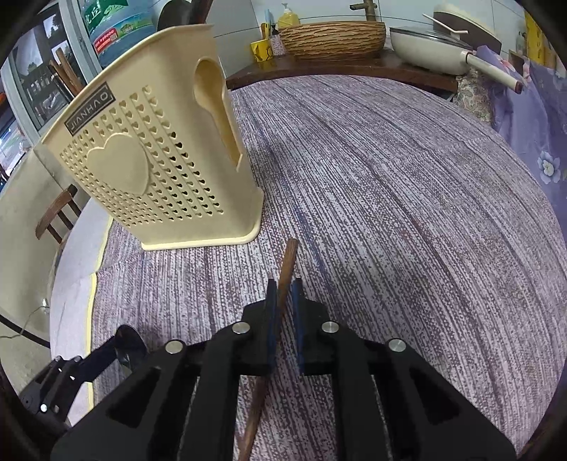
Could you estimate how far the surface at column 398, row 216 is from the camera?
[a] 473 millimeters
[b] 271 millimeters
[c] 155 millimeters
[c]
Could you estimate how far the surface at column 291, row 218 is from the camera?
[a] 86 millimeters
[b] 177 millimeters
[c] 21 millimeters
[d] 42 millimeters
[b]
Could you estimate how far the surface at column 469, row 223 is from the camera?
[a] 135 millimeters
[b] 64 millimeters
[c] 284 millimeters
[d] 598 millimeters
[a]
